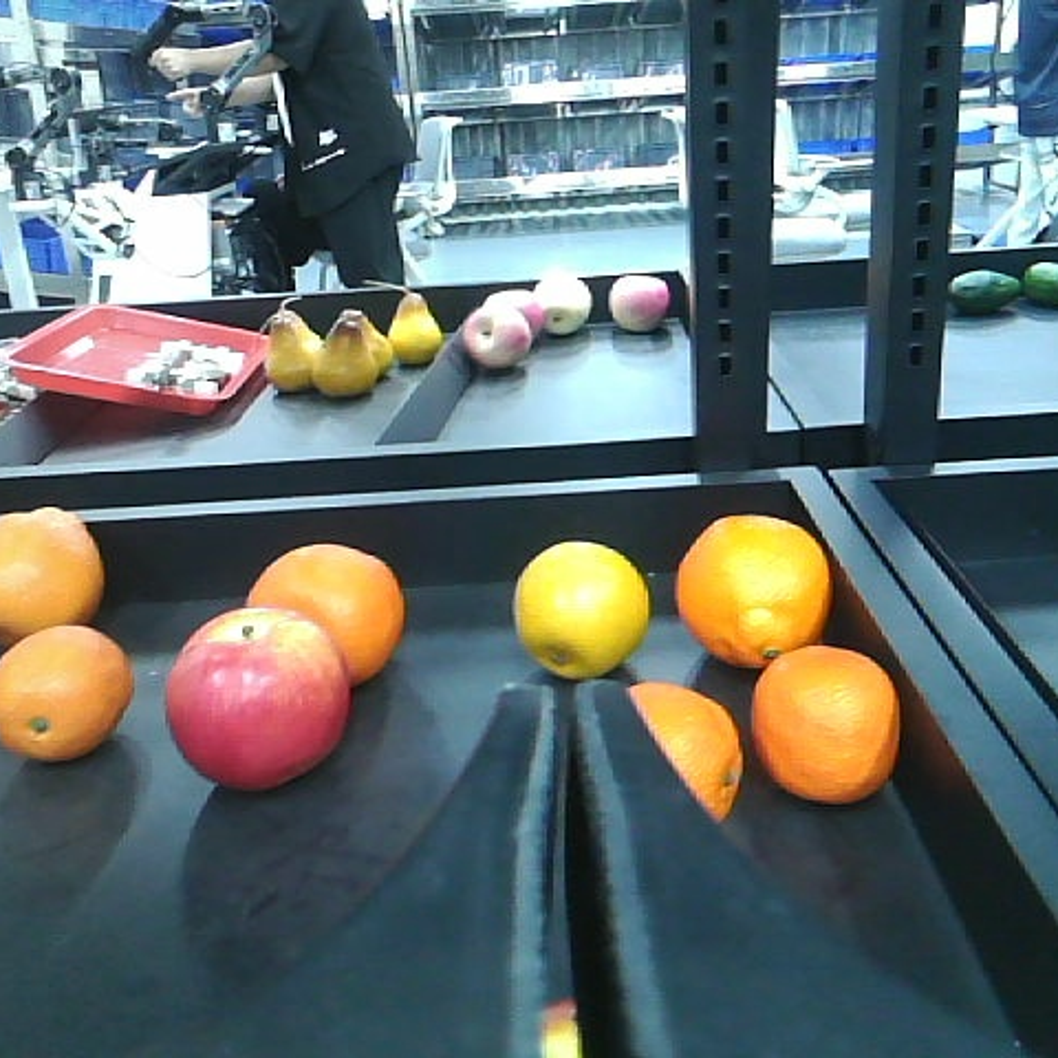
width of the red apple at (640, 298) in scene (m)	0.08
